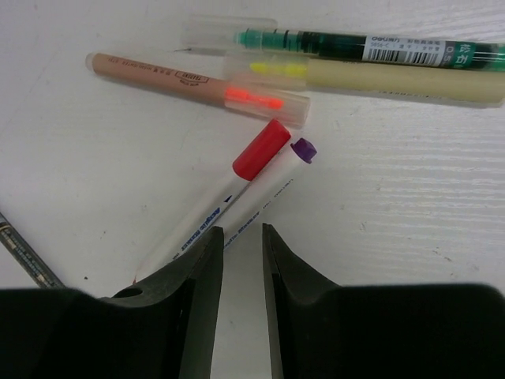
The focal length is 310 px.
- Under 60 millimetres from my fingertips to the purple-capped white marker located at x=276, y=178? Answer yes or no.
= Yes
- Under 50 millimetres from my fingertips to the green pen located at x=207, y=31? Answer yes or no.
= No
